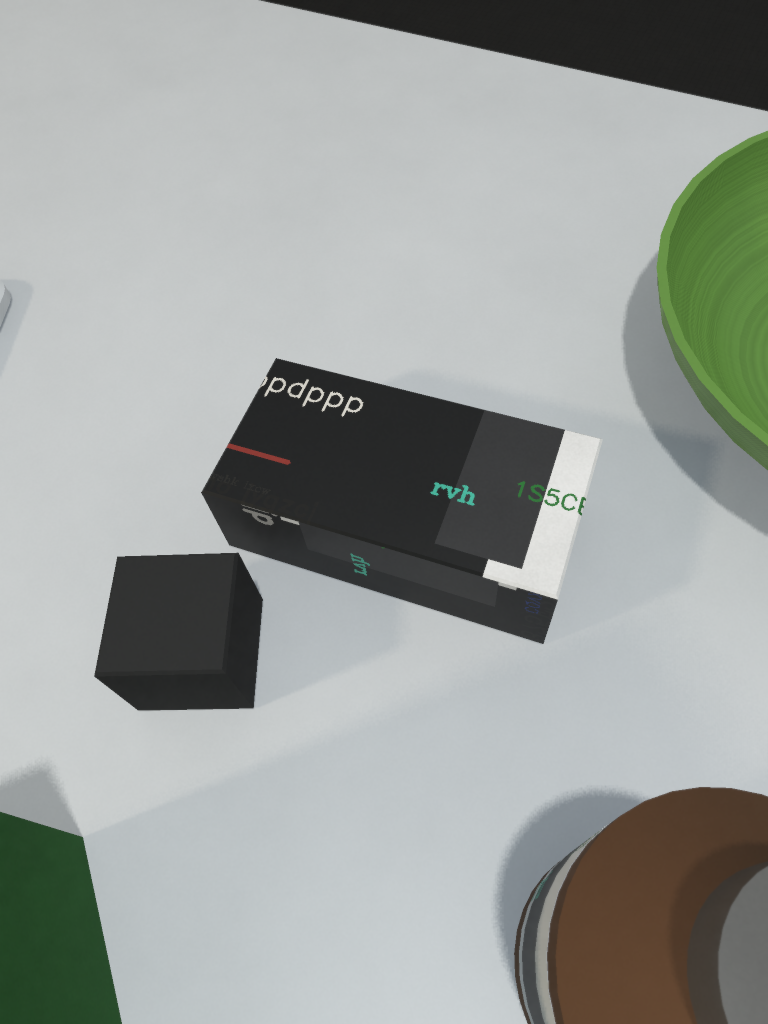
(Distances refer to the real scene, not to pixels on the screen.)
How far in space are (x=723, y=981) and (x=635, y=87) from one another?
38.2 centimetres

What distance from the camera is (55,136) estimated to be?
14.65 inches

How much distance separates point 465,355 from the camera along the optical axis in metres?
0.286

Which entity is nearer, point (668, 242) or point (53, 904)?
point (53, 904)

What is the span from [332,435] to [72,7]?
1.212 ft

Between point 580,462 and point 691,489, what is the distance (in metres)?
0.057

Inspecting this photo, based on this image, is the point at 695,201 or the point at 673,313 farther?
the point at 695,201

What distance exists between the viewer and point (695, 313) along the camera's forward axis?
10.44 inches

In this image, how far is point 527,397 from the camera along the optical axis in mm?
274

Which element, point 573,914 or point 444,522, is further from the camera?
point 444,522

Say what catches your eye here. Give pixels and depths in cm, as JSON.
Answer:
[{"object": "cube", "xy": [181, 632], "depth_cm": 20.1}]

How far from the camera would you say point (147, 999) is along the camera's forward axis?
0.624ft

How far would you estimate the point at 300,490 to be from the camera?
0.220m

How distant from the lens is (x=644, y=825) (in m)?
0.123

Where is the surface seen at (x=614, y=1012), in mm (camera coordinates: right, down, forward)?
(32, 70, 107)

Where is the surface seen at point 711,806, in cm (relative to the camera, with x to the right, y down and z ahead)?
(5.3, 4.7, 12.3)

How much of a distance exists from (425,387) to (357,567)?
8.4cm

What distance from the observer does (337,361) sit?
0.289m
